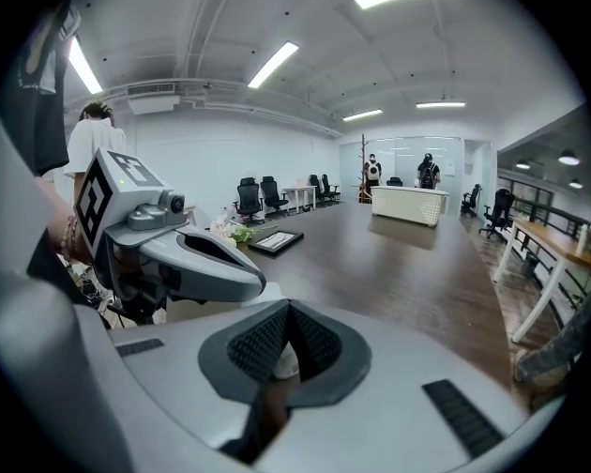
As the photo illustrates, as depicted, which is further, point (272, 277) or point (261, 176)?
point (261, 176)

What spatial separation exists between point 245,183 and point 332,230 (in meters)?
3.214

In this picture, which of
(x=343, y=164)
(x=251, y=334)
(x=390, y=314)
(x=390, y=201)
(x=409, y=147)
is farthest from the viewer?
(x=343, y=164)

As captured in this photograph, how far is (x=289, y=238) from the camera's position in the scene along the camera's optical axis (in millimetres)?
451

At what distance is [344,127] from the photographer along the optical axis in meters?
4.618

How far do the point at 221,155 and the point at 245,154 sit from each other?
606 mm

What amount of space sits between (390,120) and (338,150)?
2.299 meters

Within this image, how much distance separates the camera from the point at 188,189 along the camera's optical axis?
8.697ft

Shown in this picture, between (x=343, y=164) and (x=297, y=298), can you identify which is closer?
(x=297, y=298)

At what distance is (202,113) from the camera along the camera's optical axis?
2327 millimetres

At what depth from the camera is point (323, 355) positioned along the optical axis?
7.0cm

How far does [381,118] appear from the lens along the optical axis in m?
3.535

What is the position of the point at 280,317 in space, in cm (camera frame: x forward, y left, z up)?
(9.3, 1.0, -5.8)

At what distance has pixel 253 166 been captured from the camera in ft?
11.296

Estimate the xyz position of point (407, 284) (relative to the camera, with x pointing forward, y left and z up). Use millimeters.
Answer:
(226, -215, -94)

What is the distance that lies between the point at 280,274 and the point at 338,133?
608.2 cm

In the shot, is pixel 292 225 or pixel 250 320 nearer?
pixel 250 320

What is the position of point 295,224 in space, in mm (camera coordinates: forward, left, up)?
(618, 2, 51)

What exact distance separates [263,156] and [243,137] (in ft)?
2.380

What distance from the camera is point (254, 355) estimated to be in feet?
0.224

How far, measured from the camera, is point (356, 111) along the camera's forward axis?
3.820 m

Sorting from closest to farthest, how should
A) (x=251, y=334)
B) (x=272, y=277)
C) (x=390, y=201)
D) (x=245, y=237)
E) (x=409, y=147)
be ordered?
(x=251, y=334)
(x=272, y=277)
(x=245, y=237)
(x=390, y=201)
(x=409, y=147)

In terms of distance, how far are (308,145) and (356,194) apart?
2.496 m
